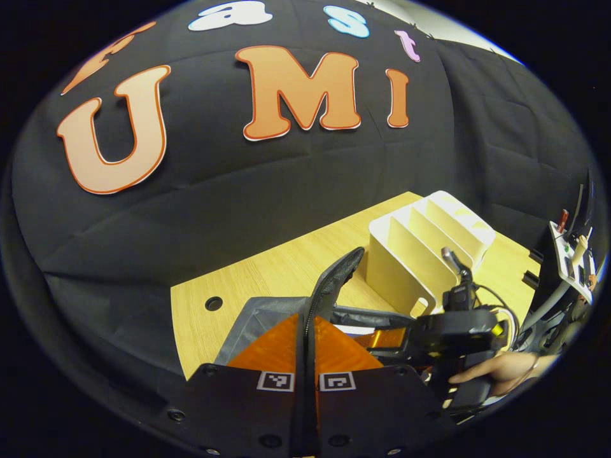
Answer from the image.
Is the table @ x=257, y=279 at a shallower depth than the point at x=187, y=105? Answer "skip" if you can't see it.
nope
